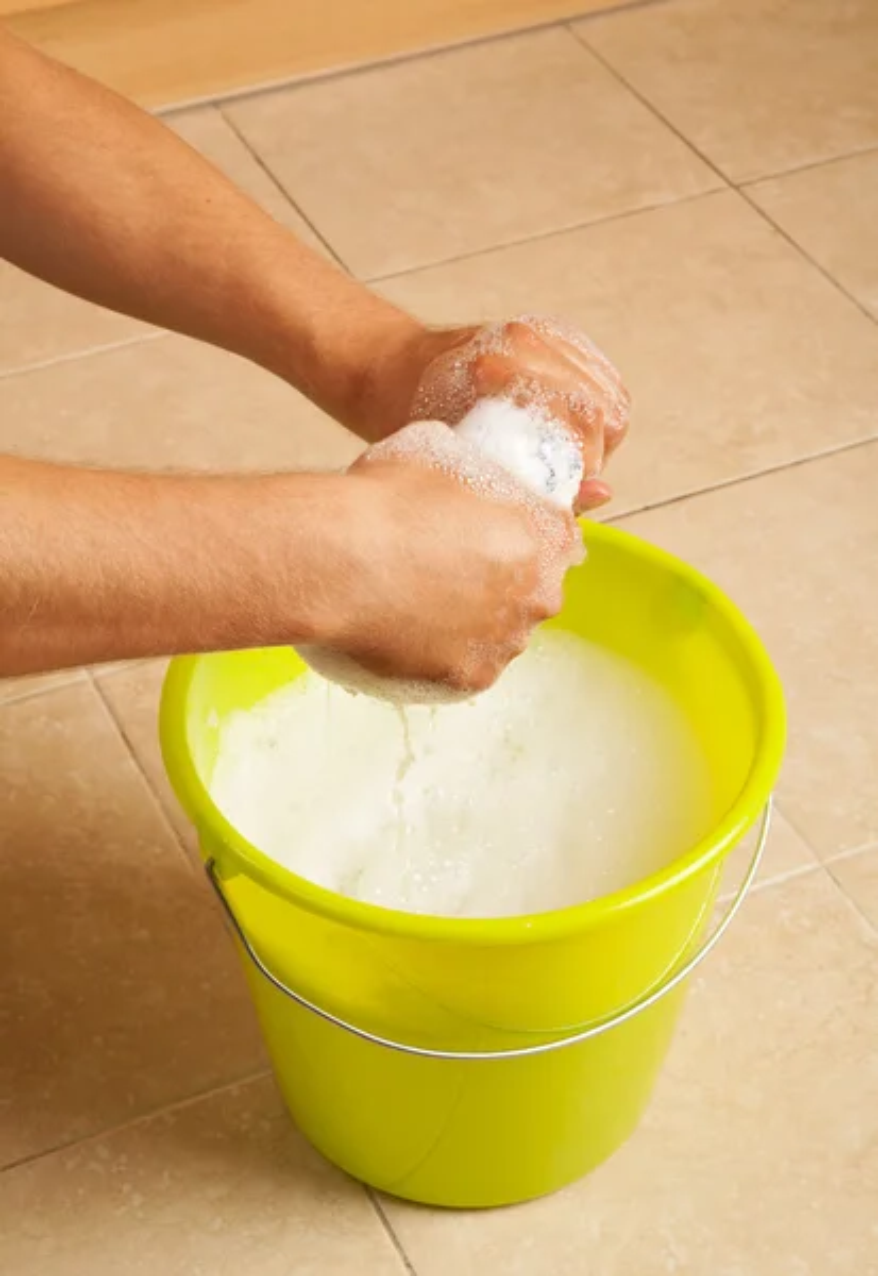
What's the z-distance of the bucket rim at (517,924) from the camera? Close to 1.28m.
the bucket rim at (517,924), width Something like 0.26m.
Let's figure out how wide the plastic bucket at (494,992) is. Best guess: 0.30m.
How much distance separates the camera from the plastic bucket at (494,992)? Looks like 1.33m.
